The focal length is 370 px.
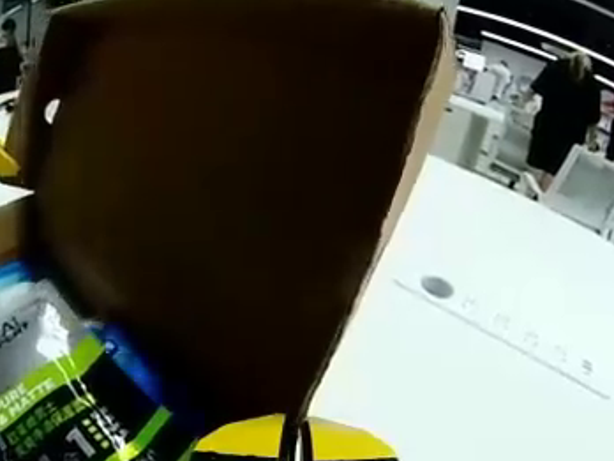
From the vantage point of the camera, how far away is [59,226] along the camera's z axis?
0.772ft

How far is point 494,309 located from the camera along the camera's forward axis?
15.34 inches

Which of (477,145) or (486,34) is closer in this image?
(477,145)

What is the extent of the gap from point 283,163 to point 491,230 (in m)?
0.564

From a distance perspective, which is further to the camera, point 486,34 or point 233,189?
point 486,34

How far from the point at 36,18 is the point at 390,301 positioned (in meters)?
6.742

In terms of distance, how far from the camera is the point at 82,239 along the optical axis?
21.5 centimetres

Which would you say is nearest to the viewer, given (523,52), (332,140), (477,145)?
(332,140)

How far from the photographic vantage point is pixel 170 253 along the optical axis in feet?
0.549

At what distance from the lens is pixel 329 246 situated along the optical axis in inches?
5.01

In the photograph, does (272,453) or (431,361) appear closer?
(272,453)

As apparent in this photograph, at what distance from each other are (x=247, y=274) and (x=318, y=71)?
0.264 ft

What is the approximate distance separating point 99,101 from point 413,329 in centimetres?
32.6

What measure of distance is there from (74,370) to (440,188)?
0.715 metres

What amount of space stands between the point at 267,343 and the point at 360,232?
5.8cm

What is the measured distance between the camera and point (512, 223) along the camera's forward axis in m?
0.644

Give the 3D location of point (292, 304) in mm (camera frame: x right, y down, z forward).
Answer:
(-5, 27, 135)

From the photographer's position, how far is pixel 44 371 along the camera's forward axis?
0.466 ft

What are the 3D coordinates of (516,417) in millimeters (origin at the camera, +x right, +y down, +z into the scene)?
(183, 159, 257)

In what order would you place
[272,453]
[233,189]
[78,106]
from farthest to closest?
[78,106] > [233,189] > [272,453]

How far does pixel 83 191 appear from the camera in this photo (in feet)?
0.685

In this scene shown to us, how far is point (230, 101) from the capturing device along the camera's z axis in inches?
5.71

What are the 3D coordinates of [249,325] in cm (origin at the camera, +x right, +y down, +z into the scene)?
(-2.3, 3.8, 14.5)
